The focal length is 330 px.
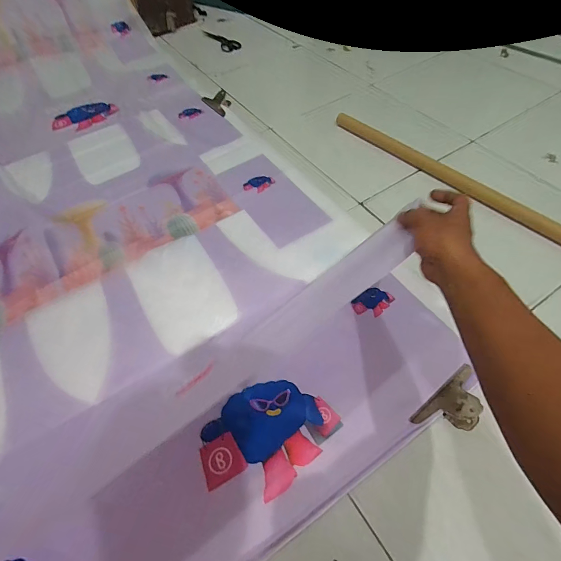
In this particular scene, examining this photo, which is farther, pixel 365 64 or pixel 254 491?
pixel 365 64

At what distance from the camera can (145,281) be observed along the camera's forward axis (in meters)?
0.670

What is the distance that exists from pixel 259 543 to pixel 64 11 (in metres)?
1.766

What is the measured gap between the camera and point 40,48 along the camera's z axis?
1227mm

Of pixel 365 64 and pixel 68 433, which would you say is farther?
pixel 365 64

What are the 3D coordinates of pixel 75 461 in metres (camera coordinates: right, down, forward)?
(-0.316, 0.280, 0.506)

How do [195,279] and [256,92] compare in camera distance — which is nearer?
[195,279]

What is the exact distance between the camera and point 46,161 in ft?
3.093

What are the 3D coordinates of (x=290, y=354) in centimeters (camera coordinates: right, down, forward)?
(1.7, 13.5, 59.8)

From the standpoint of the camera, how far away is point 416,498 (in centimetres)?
46.4

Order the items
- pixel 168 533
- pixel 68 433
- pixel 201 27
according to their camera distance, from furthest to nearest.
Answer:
pixel 201 27 > pixel 68 433 > pixel 168 533

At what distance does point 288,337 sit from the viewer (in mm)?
613

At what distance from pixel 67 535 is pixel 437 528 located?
51.2cm

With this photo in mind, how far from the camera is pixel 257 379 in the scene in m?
0.579

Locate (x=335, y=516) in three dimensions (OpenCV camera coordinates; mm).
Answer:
(76, 328, 454)

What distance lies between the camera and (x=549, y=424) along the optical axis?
24.3 centimetres

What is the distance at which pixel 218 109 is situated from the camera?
3.316ft

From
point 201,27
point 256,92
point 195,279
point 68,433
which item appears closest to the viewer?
point 68,433

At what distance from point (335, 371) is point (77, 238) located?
644 mm

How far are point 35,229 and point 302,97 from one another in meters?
0.839

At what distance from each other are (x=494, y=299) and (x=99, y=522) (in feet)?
1.918

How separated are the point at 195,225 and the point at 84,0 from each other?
3.888ft

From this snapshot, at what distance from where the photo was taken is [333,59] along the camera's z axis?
3.744 feet
